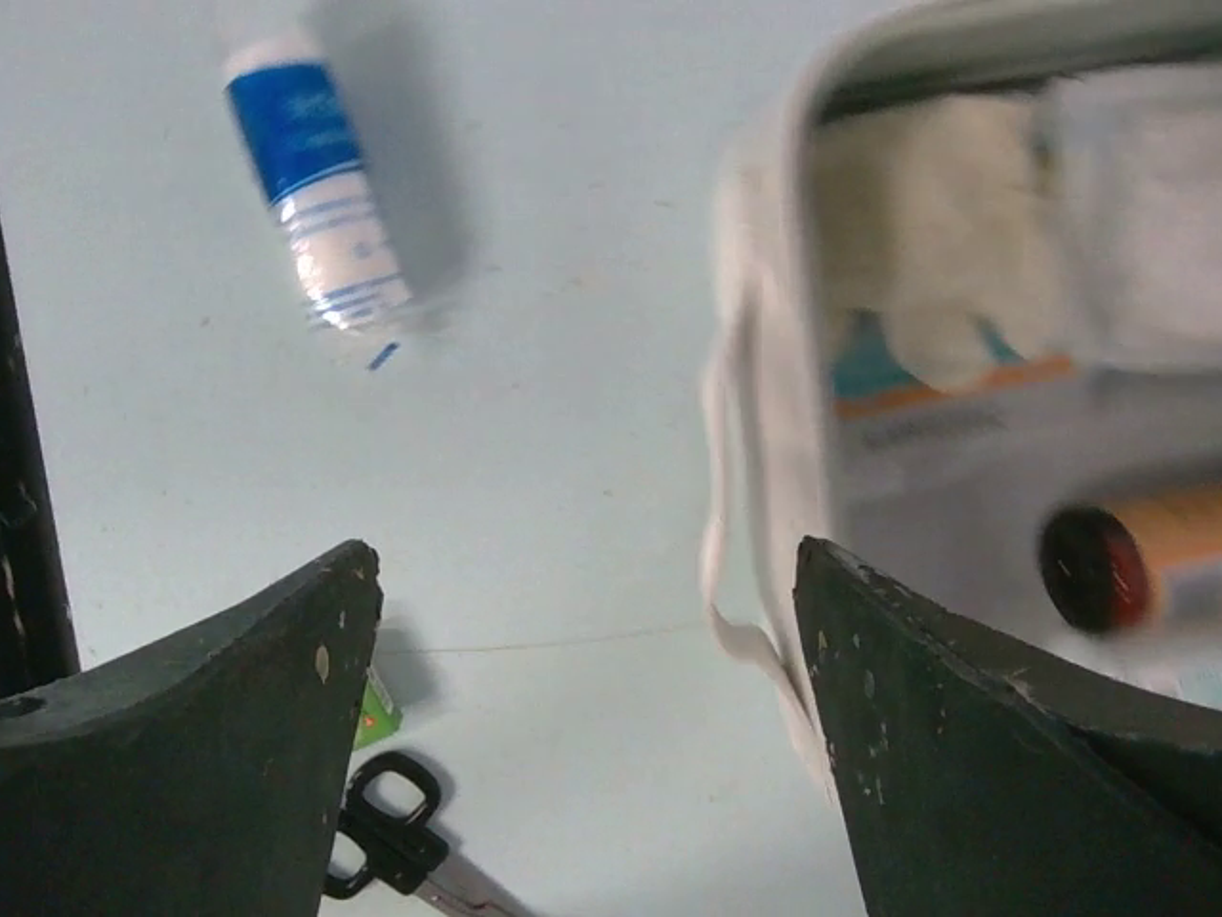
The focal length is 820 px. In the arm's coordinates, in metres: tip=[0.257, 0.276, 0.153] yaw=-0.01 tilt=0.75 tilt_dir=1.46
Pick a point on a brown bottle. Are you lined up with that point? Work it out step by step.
Brown bottle: pixel (1213, 549)
Going straight down, the gripper lands at: (549, 453)
Error right in the picture ~ 0.210 m
Error up in the picture ~ -0.027 m
Picture right, in the arm's axes = (cos(yaw), sin(yaw)) = (cos(-0.01), sin(-0.01)) = (1.000, -0.010)
Picture up, in the arm's axes = (-sin(yaw), cos(yaw)) = (0.010, 1.000)
Move = error right * picture right + error up * picture up = 0.210 * (1.000, -0.010) + (-0.027) * (0.010, 1.000) = (0.210, -0.029) m
Goal = tip + move = (0.257, 0.276) + (0.210, -0.029) = (0.467, 0.247) m
Length of the move = sqrt(0.210**2 + (-0.029)**2) = 0.212 m
Lined up (within 0.02 m)? 0.212 >= 0.02, so no
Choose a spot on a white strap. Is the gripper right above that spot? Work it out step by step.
White strap: pixel (745, 644)
Going straight down, the gripper lands at: (549, 453)
Error right in the picture ~ 0.056 m
Error up in the picture ~ -0.050 m
Picture right, in the arm's axes = (cos(yaw), sin(yaw)) = (cos(-0.01), sin(-0.01)) = (1.000, -0.010)
Picture up, in the arm's axes = (-sin(yaw), cos(yaw)) = (0.010, 1.000)
Move = error right * picture right + error up * picture up = 0.056 * (1.000, -0.010) + (-0.050) * (0.010, 1.000) = (0.056, -0.051) m
Goal = tip + move = (0.257, 0.276) + (0.056, -0.051) = (0.313, 0.225) m
Length of the move = sqrt(0.056**2 + (-0.051)**2) = 0.076 m
Lined up (within 0.02 m)? 0.076 >= 0.02, so no
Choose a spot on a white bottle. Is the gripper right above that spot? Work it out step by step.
White bottle: pixel (279, 81)
Going straight down, the gripper lands at: (549, 453)
Error right in the picture ~ -0.078 m
Error up in the picture ~ 0.113 m
Picture right, in the arm's axes = (cos(yaw), sin(yaw)) = (cos(-0.01), sin(-0.01)) = (1.000, -0.010)
Picture up, in the arm's axes = (-sin(yaw), cos(yaw)) = (0.010, 1.000)
Move = error right * picture right + error up * picture up = -0.078 * (1.000, -0.010) + 0.113 * (0.010, 1.000) = (-0.077, 0.114) m
Goal = tip + move = (0.257, 0.276) + (-0.077, 0.114) = (0.180, 0.390) m
Length of the move = sqrt((-0.077)**2 + 0.114**2) = 0.138 m
Lined up (within 0.02 m)? 0.138 >= 0.02, so no
